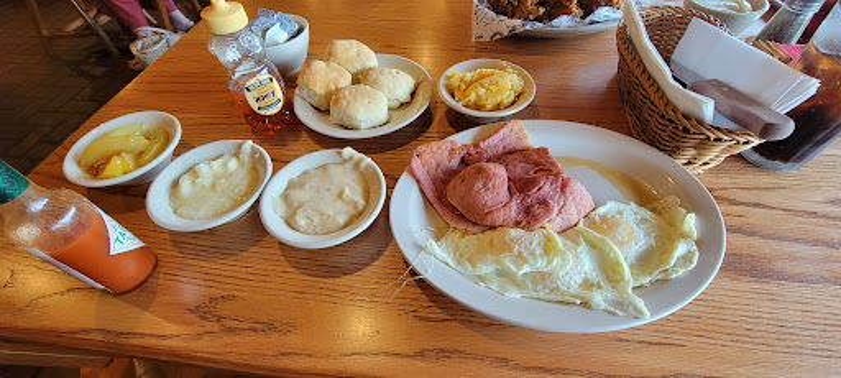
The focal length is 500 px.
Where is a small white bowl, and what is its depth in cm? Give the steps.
Pixel: (327, 239)
Edges: (260, 212), (385, 191)
Size in pixels = sqrt((385 - 260)**2 + (212 - 191)**2) = 127 px
Actual size ~ 11.6 cm
Distance from the camera = focal length * actual size / size in pixels = 500 * 11.6 / 127 = 45.7 cm
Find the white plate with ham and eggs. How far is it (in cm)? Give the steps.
Pixel: (570, 252)
Edges: (390, 216), (721, 245)
Size in pixels = sqrt((721 - 390)**2 + (245 - 216)**2) = 332 px
Actual size ~ 27.9 cm
Distance from the camera = focal length * actual size / size in pixels = 500 * 27.9 / 332 = 42.0 cm
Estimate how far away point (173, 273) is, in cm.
44.2
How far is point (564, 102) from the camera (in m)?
0.61
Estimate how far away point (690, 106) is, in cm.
43.6
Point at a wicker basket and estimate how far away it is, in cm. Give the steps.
Pixel: (659, 107)
Edges: (639, 10), (703, 170)
Size in pixels = sqrt((703 - 639)**2 + (170 - 10)**2) = 172 px
Actual size ~ 16.9 cm
Distance from the camera = focal length * actual size / size in pixels = 500 * 16.9 / 172 = 49.1 cm
